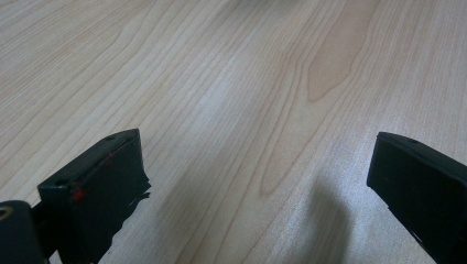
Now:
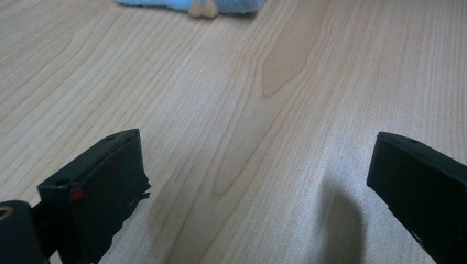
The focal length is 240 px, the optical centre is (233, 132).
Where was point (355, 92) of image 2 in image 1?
[399, 103]
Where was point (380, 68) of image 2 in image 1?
[426, 79]
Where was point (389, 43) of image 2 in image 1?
[436, 54]
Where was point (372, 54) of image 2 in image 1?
[418, 64]
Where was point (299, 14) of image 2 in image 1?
[344, 19]
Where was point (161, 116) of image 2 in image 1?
[210, 113]
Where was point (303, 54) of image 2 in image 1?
[348, 60]
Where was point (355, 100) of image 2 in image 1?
[399, 111]
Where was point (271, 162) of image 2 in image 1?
[316, 166]
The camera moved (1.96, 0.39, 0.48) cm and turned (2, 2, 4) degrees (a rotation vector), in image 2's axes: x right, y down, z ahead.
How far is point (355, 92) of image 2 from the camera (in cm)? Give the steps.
Match in image 1: (399, 103)
Lens distortion: small
With the camera's turn undone = (399, 103) rotated by (-2, -2, -4) degrees = (384, 101)
Parallax in x = 384 − 355 = 29 px
Pixels from centre = 384 − 233 = 151 px
Depth = (focal length × move right − pixels from centre × move ahead) / parallax = (240 × 1.96 − 151 × 0.48) / 29 = (470.4 − 72.48) / 29 = 397.92 / 29 = 13.7 cm
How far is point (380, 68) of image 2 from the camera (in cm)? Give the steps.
Match in image 1: (426, 79)
Lens distortion: small
With the camera's turn undone = (426, 79) rotated by (-2, -2, -4) degrees = (407, 76)
Parallax in x = 407 − 380 = 27 px
Pixels from centre = 407 − 233 = 174 px
Depth = (focal length × move right − pixels from centre × move ahead) / parallax = (240 × 1.96 − 174 × 0.48) / 27 = (470.4 − 83.52) / 27 = 386.88 / 27 = 14.3 cm
